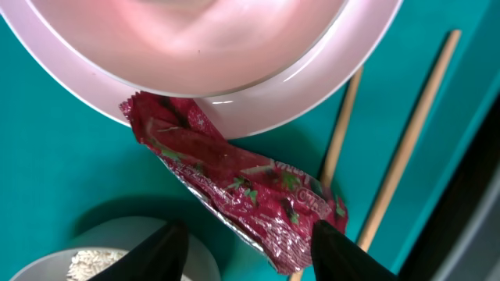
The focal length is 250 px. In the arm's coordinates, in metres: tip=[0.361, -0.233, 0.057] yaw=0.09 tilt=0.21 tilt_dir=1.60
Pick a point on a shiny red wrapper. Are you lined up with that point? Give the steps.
Shiny red wrapper: at (234, 176)
Spot straight below the gripper: (247, 203)
Gap right in the picture: about -0.006 m
Gap up in the picture: about 0.014 m
Picture right, in the arm's axes = (cos(yaw), sin(yaw)) = (cos(0.09), sin(0.09)) = (0.996, 0.090)
Picture up, in the arm's axes = (-sin(yaw), cos(yaw)) = (-0.090, 0.996)
Move = gap right * picture right + gap up * picture up = -0.006 * (0.996, 0.090) + 0.014 * (-0.090, 0.996) = (-0.007, 0.013) m
New position = tip + move = (0.361, -0.233) + (-0.007, 0.013) = (0.354, -0.220) m
Distance to move = sqrt((-0.007)^2 + 0.013^2) = 0.015 m
Lined up (within 0.02 m)? 0.015 < 0.02, so yes
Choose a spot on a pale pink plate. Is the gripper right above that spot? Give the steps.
Pale pink plate: at (211, 54)
Spot straight below the gripper: (247, 203)
Gap right in the picture: about -0.020 m
Gap up in the picture: about 0.067 m
Picture right, in the arm's axes = (cos(yaw), sin(yaw)) = (cos(0.09), sin(0.09)) = (0.996, 0.090)
Picture up, in the arm's axes = (-sin(yaw), cos(yaw)) = (-0.090, 0.996)
Move = gap right * picture right + gap up * picture up = -0.020 * (0.996, 0.090) + 0.067 * (-0.090, 0.996) = (-0.026, 0.065) m
New position = tip + move = (0.361, -0.233) + (-0.026, 0.065) = (0.335, -0.168) m
Distance to move = sqrt((-0.026)^2 + 0.065^2) = 0.070 m
Lined up (within 0.02 m)? 0.070 >= 0.02, so no
